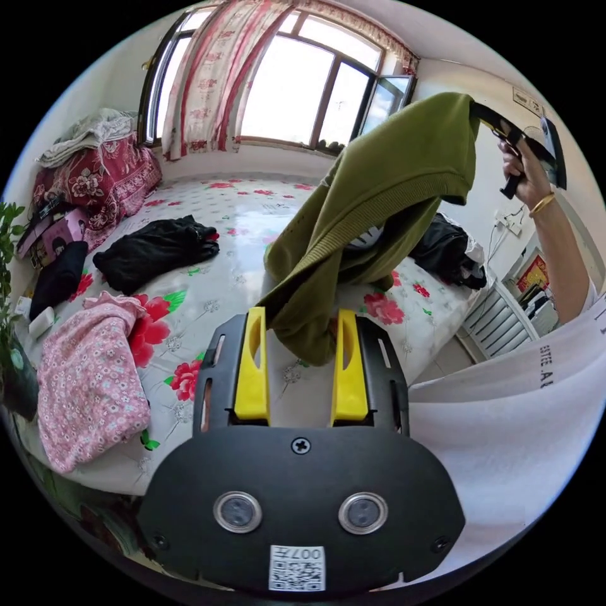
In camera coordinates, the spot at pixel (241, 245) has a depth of 70.1 centimeters.
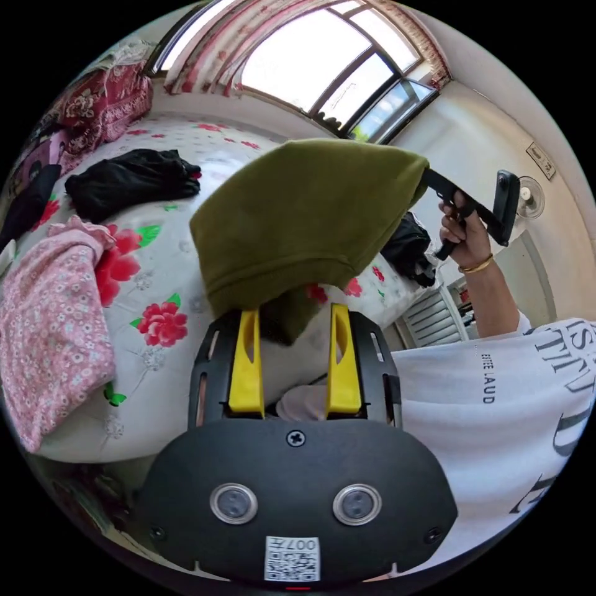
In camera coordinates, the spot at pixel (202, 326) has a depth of 32.3 centimeters.
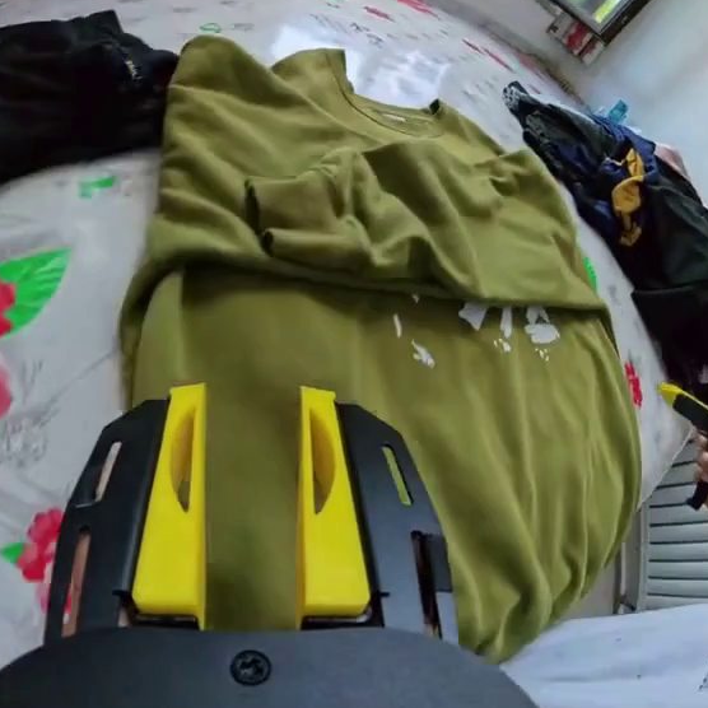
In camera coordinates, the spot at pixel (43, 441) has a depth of 20.3 centimeters.
